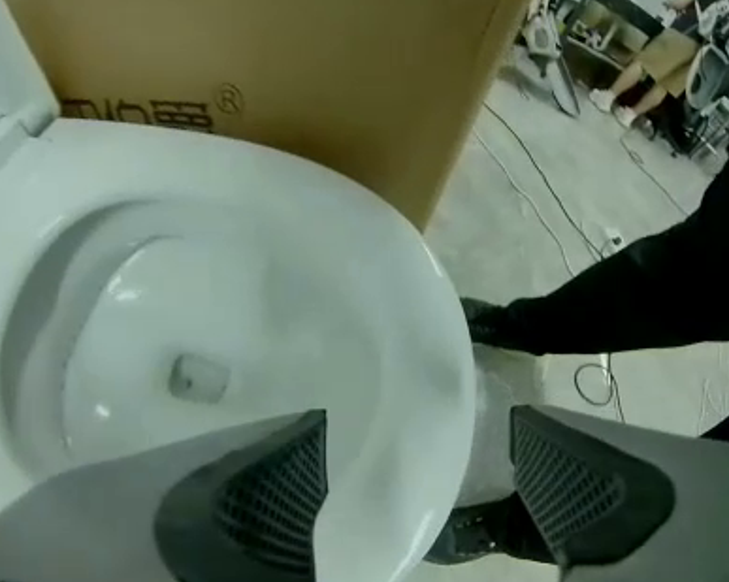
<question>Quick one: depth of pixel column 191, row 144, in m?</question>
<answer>0.191 meters</answer>
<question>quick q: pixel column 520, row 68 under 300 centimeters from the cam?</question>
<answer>Yes</answer>
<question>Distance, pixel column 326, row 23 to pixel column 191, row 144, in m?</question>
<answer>0.134 meters</answer>
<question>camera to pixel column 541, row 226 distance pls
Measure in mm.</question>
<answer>833 millimeters</answer>
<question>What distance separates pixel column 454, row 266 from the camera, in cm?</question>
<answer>73.4 centimeters</answer>
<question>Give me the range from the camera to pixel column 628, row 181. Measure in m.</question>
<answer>1.077 meters</answer>
